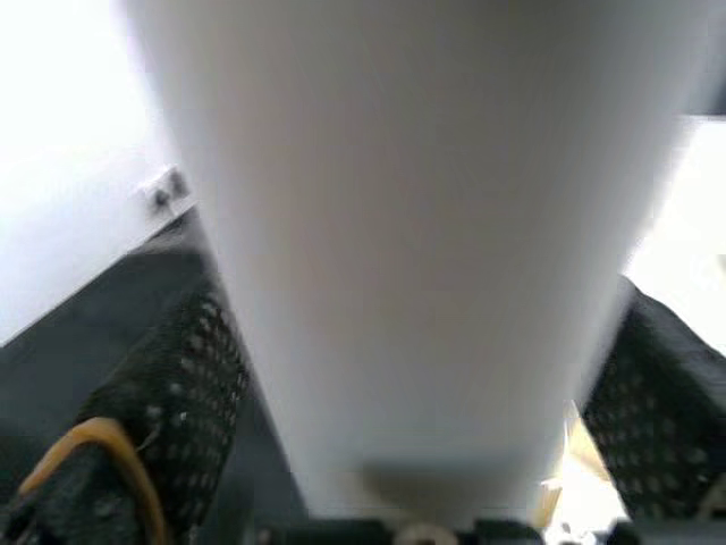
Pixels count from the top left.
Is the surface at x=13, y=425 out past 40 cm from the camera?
no

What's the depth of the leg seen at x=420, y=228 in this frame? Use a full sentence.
The camera's distance to the leg seen at x=420, y=228 comes out to 4.6 cm.

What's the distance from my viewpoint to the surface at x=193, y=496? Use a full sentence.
The distance between the lens and the surface at x=193, y=496 is 6.2 cm.

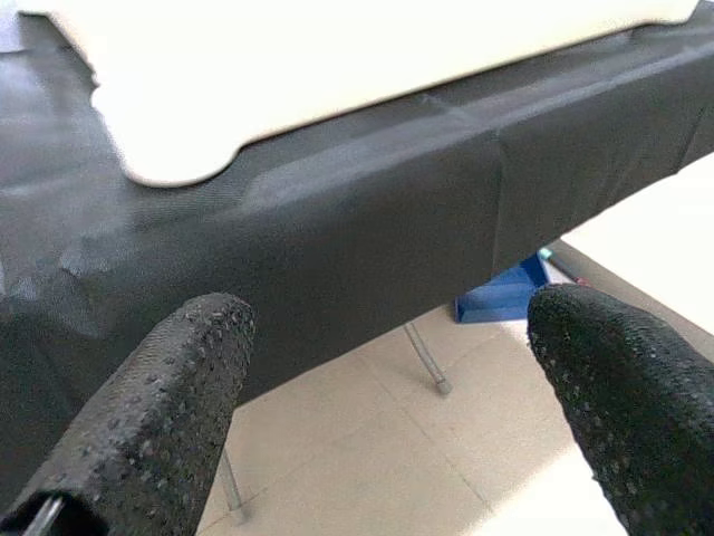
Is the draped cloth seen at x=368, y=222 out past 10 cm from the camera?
yes

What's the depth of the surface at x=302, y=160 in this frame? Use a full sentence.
The camera's distance to the surface at x=302, y=160 comes out to 24.0 cm.

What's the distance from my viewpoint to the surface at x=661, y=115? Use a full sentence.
The distance between the lens and the surface at x=661, y=115 is 34.9 cm.

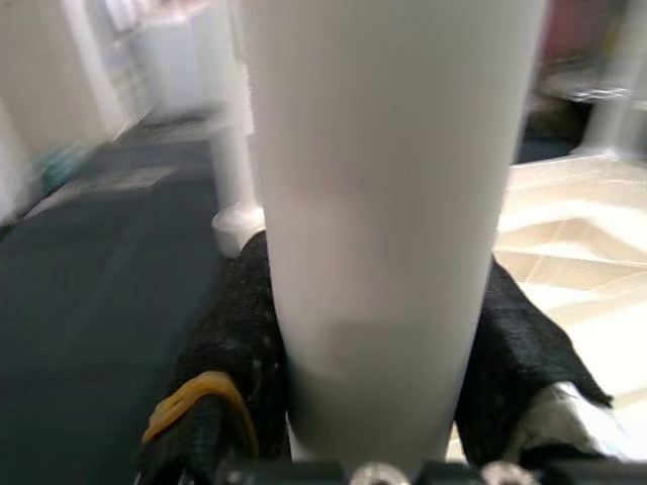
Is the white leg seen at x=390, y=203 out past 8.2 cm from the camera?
no

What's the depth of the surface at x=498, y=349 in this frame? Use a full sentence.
The camera's distance to the surface at x=498, y=349 comes out to 5.8 cm.

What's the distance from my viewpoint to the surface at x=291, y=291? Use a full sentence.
The distance between the lens and the surface at x=291, y=291 is 5.7 cm.

